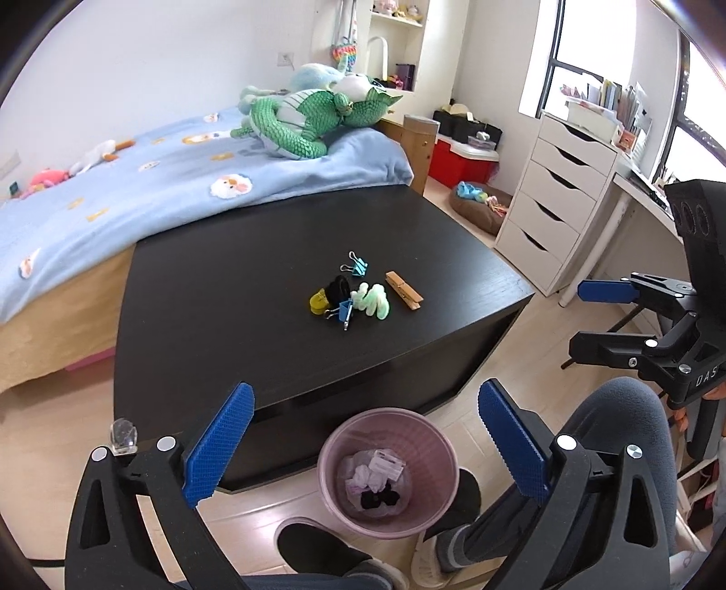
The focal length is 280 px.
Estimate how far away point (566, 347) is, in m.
0.823
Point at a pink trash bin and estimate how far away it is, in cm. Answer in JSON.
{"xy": [385, 468], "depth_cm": 48.9}
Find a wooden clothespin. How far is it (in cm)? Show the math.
Pixel: (405, 294)
Endpoints: (386, 273), (420, 307)
Span in the image = √((420 − 386)² + (307 − 273)²) = 48 px
Physical span ≈ 6.2 cm
Depth = focal length × physical span / span in the image = 280 × 6.2 / 48 = 36.2 cm
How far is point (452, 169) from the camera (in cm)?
150.3
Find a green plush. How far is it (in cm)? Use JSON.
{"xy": [313, 120], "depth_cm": 52.2}
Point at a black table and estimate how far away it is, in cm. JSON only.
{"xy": [253, 326], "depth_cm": 28.8}
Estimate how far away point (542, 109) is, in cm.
121.0
